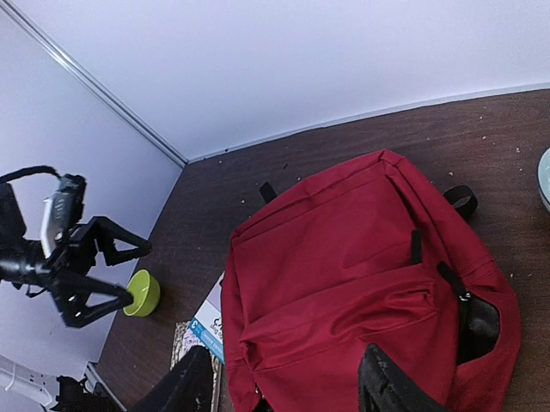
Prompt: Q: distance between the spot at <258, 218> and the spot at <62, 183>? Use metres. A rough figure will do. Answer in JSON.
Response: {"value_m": 0.28}

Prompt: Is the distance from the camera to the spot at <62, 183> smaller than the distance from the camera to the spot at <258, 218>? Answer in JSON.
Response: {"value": true}

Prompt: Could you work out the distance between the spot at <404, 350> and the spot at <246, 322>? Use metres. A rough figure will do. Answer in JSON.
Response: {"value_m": 0.21}

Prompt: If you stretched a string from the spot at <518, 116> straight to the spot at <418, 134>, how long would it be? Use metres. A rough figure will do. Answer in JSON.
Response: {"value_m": 0.18}

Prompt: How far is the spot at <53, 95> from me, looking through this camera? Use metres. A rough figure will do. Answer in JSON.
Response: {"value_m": 0.62}

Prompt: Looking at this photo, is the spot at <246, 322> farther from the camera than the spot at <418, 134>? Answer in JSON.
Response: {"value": false}

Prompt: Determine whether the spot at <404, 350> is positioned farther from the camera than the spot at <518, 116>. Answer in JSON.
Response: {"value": false}

